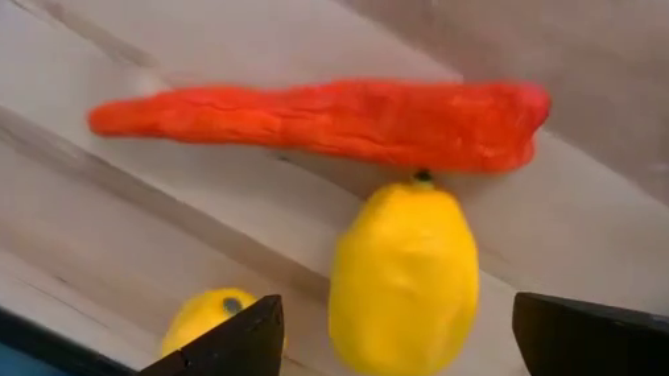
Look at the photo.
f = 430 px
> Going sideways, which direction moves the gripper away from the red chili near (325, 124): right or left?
right
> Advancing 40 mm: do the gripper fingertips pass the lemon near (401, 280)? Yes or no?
yes
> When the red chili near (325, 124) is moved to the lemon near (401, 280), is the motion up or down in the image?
down
